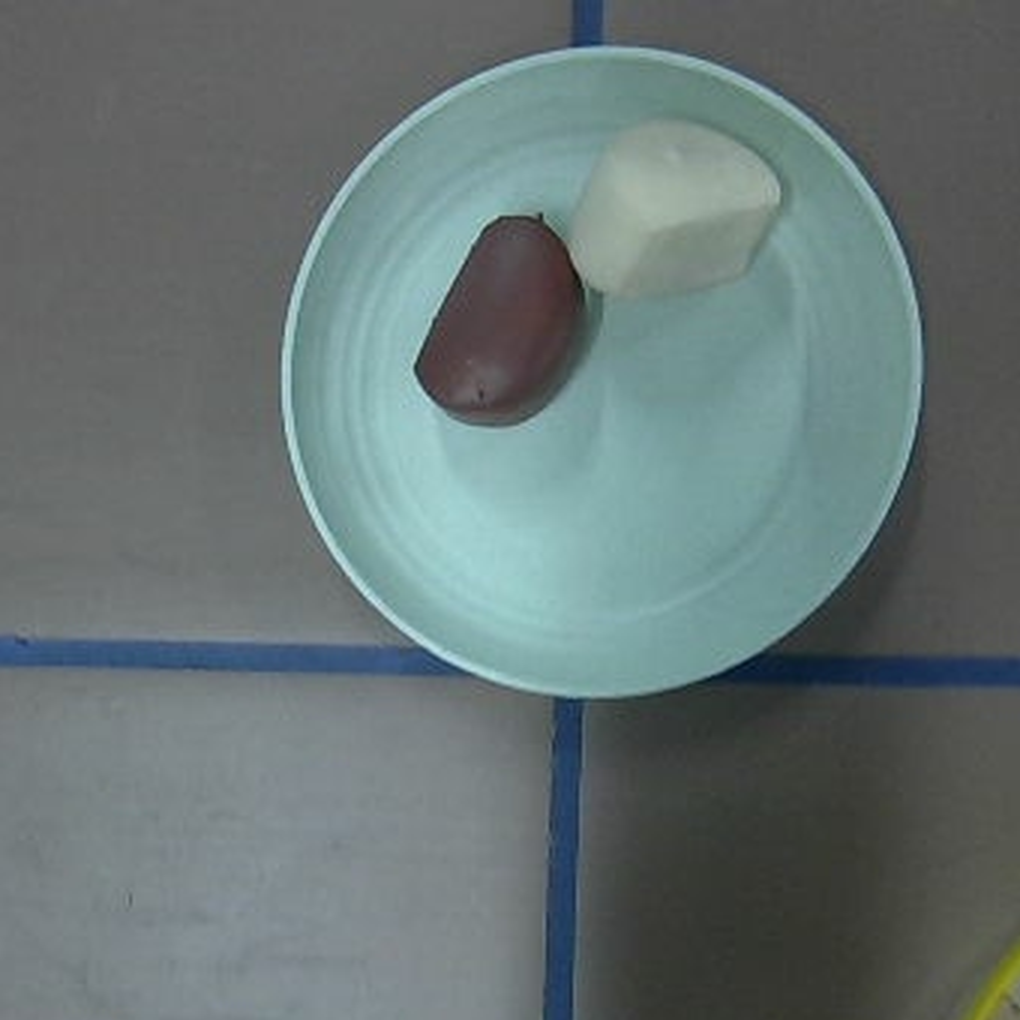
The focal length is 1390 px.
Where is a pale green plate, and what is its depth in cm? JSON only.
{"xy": [622, 541], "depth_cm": 46.1}
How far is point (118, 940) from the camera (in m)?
0.494
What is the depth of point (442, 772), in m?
0.478
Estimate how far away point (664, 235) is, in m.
0.403
